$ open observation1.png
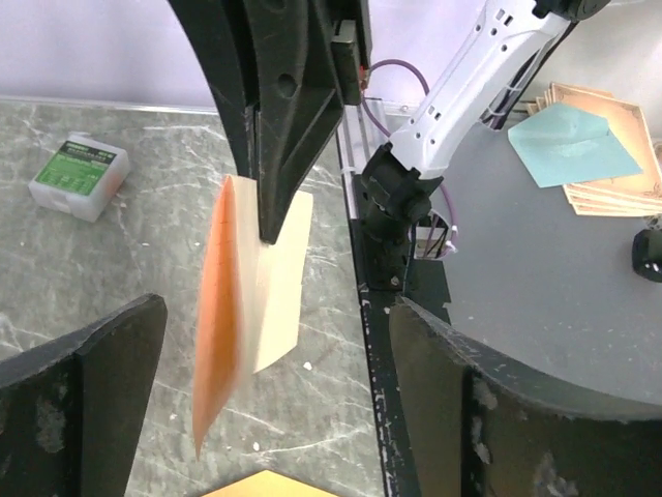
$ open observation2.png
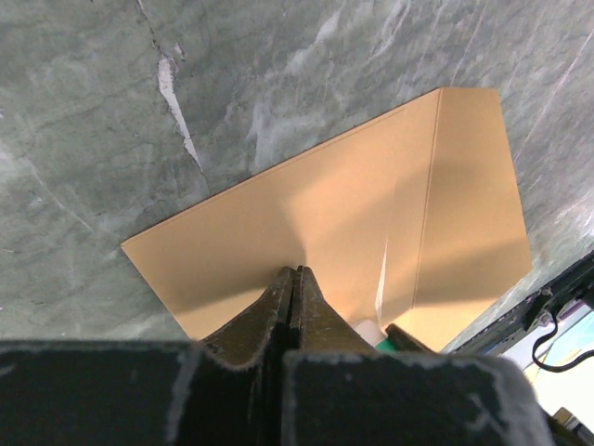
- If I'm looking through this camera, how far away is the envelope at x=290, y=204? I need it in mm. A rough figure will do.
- 129 mm
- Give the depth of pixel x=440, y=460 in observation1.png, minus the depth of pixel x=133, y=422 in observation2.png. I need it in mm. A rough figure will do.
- 68 mm
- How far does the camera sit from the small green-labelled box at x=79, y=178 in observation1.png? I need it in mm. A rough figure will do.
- 557 mm
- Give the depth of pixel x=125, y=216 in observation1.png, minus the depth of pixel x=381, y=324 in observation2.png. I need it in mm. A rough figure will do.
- 368 mm
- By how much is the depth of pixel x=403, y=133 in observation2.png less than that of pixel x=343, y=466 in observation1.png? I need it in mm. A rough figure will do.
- 339 mm
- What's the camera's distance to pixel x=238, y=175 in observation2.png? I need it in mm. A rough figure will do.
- 112 mm
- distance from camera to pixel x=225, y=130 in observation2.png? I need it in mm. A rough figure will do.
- 102 mm
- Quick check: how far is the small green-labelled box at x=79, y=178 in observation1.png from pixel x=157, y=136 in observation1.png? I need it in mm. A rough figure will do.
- 162 mm
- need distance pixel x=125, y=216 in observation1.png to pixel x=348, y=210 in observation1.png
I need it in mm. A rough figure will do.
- 317 mm
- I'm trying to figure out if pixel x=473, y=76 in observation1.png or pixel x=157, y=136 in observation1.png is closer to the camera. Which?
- pixel x=473, y=76 in observation1.png
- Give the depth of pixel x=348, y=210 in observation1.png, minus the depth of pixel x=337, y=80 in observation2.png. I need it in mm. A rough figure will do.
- 561 mm
